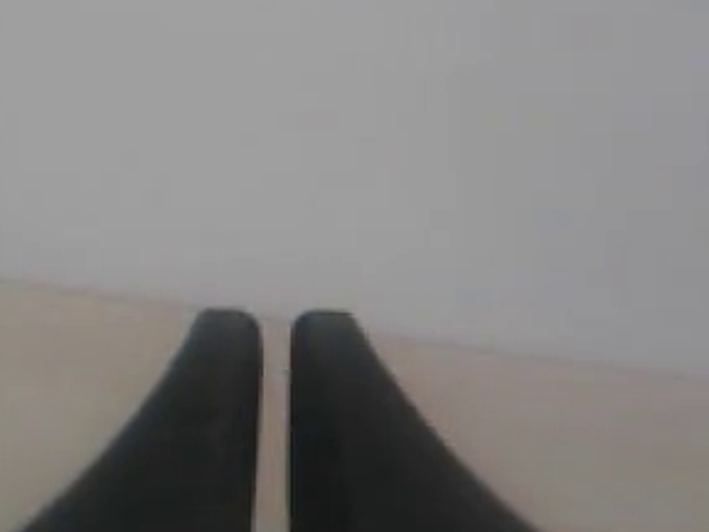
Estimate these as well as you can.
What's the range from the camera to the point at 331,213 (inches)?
27.4
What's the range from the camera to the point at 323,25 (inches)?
25.4
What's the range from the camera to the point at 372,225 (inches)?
27.6
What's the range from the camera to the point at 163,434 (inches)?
3.5
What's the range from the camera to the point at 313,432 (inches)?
3.7
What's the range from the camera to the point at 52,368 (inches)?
25.3
